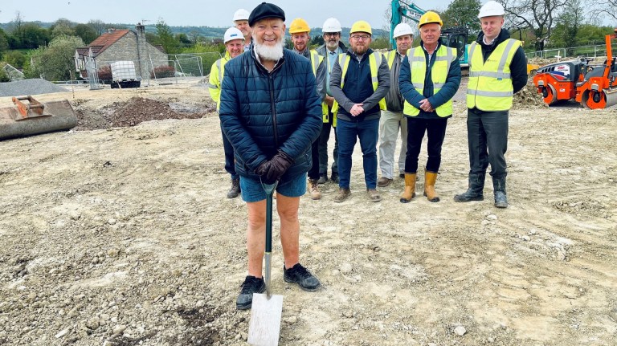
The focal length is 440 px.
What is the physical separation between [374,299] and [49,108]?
10193 mm

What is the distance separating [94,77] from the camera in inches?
1272

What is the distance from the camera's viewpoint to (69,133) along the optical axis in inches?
406

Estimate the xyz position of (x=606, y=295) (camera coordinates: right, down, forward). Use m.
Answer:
(2.05, 0.84, 3.04)

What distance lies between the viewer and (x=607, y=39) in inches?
435

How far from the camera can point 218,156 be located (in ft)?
24.7

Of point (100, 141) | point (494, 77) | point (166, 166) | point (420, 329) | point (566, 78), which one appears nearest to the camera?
point (420, 329)

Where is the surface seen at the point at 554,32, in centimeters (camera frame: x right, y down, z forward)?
(2094, -1196, 3766)

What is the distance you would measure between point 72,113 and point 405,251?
9797 millimetres

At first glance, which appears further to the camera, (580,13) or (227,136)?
(580,13)

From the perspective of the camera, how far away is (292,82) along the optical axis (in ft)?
9.34

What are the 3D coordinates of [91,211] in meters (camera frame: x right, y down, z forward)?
(-2.53, 0.45, 5.14)

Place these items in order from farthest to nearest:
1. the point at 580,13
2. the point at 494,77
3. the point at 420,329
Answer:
the point at 580,13 > the point at 494,77 > the point at 420,329

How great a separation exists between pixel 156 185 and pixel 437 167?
12.3 feet

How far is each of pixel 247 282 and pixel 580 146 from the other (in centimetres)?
641

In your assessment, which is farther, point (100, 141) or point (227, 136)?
point (100, 141)

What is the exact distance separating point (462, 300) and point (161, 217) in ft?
10.8

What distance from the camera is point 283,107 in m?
2.84

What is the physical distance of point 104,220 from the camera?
16.0 feet

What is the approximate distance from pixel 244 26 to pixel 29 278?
3.56 metres

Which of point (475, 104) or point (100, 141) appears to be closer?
point (475, 104)

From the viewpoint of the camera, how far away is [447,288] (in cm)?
320

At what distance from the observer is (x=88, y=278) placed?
3602mm
